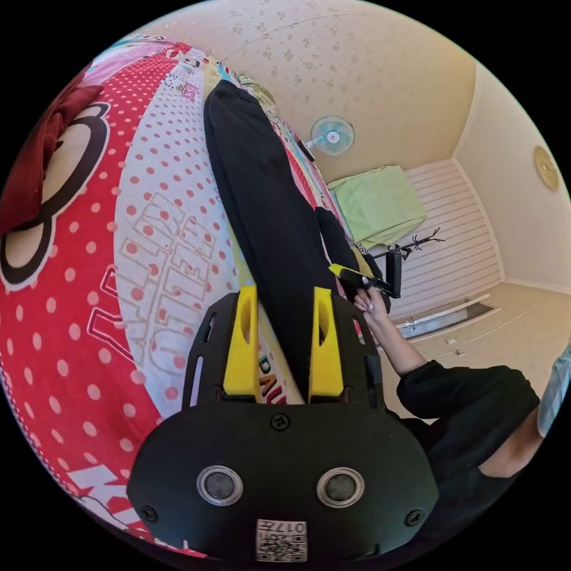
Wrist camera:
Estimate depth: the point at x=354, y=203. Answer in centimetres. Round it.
193

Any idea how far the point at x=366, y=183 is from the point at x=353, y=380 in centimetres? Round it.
253

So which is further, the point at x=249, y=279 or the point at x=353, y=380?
point at x=249, y=279

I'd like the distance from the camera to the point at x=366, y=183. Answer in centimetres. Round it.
183

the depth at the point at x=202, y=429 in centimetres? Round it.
4

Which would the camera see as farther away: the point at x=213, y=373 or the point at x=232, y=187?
point at x=232, y=187

